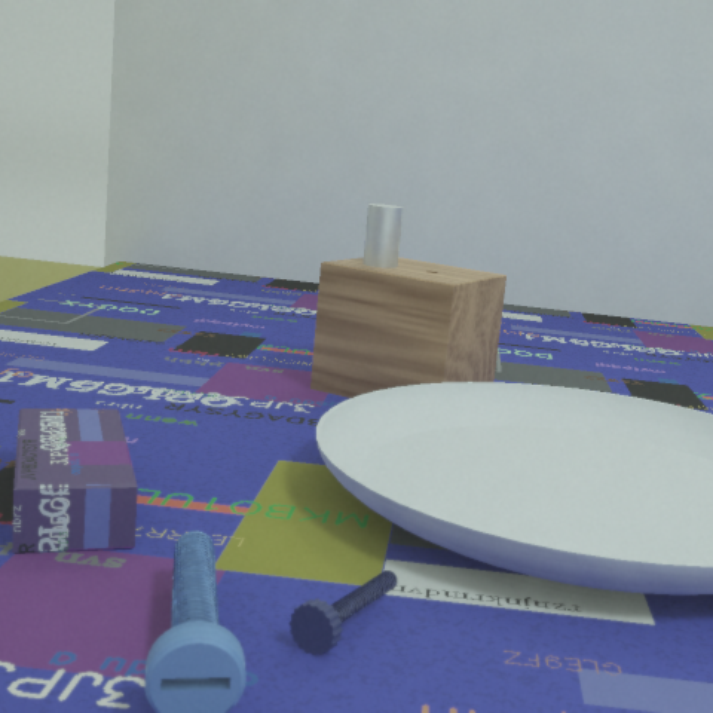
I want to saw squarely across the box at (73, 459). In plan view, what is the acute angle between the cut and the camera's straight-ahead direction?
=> approximately 74°
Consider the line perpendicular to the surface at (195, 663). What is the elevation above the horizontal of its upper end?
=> approximately 0°
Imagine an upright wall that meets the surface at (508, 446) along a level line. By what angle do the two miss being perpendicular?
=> approximately 0°
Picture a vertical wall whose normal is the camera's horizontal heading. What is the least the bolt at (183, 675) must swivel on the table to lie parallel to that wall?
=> approximately 81°
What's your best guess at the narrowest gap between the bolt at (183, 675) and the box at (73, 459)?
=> approximately 23 mm
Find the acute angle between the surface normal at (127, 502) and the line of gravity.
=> approximately 90°
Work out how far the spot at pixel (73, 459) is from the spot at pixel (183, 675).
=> approximately 109 mm
